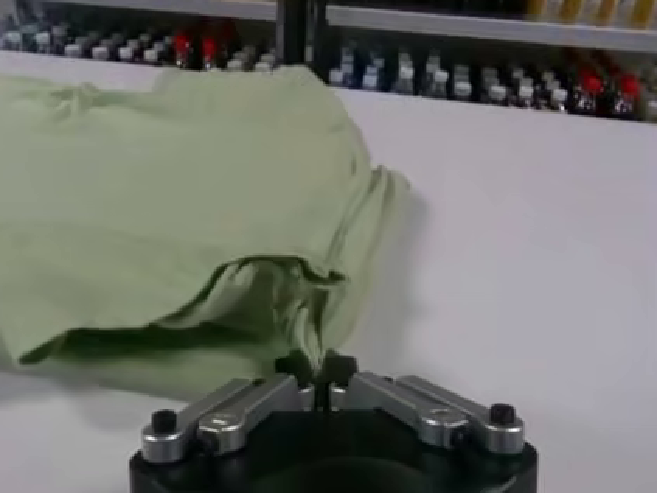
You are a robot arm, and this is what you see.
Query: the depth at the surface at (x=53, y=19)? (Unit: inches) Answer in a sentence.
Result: The distance from the camera to the surface at (x=53, y=19) is 56.3 in.
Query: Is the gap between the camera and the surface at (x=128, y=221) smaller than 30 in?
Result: yep
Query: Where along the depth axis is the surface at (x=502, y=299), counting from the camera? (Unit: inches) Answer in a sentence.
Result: The estimated depth of the surface at (x=502, y=299) from the camera is 11.8 in.
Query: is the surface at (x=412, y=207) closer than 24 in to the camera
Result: yep
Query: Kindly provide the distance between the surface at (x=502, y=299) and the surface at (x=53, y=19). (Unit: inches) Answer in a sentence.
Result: The actual distance between the surface at (x=502, y=299) and the surface at (x=53, y=19) is close to 62.4 in.
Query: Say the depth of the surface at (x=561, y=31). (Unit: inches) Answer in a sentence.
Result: The surface at (x=561, y=31) lies at roughly 43.4 in from the camera.
